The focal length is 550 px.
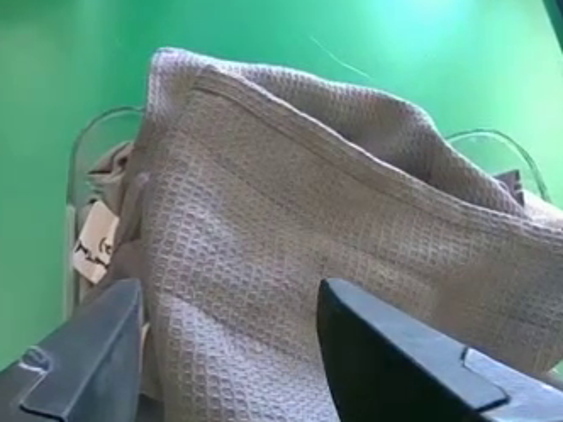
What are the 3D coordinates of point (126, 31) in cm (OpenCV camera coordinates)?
(-11.5, -13.3, 39.6)

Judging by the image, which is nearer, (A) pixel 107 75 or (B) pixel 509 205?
(B) pixel 509 205

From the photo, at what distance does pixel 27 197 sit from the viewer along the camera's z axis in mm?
326

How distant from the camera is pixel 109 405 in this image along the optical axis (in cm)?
7.2

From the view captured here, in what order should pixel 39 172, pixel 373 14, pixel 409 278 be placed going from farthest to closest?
pixel 373 14 > pixel 39 172 > pixel 409 278

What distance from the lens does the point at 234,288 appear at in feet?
0.666

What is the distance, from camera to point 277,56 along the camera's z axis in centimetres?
43.6

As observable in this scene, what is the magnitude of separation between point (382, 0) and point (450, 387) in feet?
1.573

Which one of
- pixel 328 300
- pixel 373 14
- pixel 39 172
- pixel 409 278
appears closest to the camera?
pixel 328 300

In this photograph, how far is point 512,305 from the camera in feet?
0.827

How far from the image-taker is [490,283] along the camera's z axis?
0.255 m

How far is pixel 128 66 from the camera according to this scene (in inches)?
15.19

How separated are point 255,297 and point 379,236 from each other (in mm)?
69

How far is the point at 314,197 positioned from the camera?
23.9 cm

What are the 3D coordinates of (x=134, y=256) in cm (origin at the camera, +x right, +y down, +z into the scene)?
(-6.2, 1.9, 22.4)

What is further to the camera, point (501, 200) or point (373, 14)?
point (373, 14)

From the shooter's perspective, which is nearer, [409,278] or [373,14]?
[409,278]

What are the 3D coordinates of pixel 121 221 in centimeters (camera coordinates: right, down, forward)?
(-7.4, 0.5, 24.4)

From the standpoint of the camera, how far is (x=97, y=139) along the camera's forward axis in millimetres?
267

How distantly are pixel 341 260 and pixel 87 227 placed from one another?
0.378 feet

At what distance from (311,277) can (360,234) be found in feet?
0.106

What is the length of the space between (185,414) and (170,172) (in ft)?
0.287

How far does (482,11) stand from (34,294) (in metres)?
0.459
